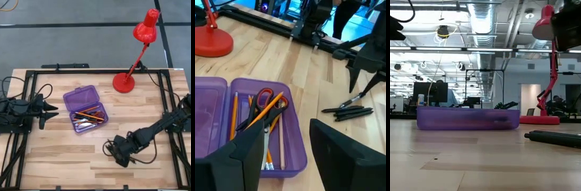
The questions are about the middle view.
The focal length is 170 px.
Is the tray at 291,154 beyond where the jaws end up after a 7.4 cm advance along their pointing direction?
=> Yes
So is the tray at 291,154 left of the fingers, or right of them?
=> Right
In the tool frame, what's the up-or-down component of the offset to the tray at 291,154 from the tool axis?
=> Down: 15.5 cm
